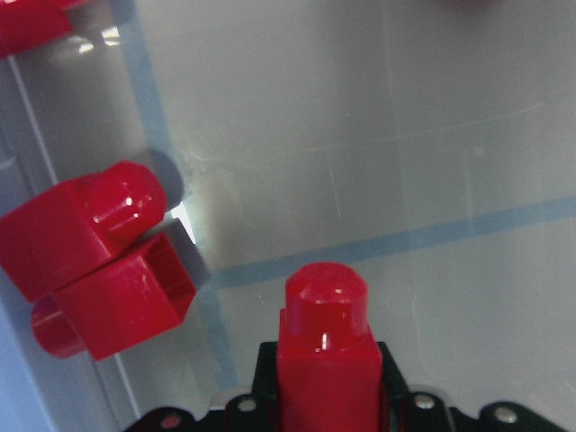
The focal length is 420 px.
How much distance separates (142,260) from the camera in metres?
0.146

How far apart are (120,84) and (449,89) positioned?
0.443 ft

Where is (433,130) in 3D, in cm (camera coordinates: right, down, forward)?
(6.1, -3.7, 18.0)

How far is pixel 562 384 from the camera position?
21.4 centimetres

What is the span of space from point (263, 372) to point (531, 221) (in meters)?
0.142

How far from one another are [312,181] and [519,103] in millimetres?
95

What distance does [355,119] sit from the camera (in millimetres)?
176

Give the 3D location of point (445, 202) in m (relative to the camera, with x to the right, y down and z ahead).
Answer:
(0.070, -0.007, 0.187)

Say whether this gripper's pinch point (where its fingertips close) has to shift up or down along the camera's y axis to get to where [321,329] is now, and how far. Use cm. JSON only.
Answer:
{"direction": "up", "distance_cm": 2.3}

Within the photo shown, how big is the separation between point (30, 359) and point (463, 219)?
190 millimetres

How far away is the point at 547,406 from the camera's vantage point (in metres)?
0.216

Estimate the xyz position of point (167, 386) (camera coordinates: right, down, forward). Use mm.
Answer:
(-58, 81, 199)

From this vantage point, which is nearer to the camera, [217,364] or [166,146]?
[166,146]

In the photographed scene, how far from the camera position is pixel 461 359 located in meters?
0.207

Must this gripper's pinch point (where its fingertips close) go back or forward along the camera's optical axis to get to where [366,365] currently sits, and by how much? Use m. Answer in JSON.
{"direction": "back", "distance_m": 0.036}

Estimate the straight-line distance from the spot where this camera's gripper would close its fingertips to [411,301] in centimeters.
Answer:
6.1

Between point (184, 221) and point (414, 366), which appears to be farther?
point (414, 366)

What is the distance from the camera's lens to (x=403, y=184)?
18.4 centimetres

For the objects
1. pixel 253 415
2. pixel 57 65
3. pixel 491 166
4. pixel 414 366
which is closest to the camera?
pixel 253 415

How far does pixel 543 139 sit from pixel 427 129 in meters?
0.053

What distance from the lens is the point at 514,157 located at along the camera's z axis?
184mm

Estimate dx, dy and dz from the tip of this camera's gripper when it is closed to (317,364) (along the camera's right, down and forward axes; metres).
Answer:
(-0.004, -0.014, -0.036)

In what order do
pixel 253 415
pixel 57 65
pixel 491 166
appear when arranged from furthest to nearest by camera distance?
pixel 491 166
pixel 57 65
pixel 253 415

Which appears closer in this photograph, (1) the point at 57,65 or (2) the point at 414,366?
(1) the point at 57,65

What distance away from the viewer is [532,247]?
19.5 centimetres

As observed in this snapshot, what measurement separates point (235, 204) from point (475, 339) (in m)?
0.134

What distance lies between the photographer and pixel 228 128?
173 millimetres
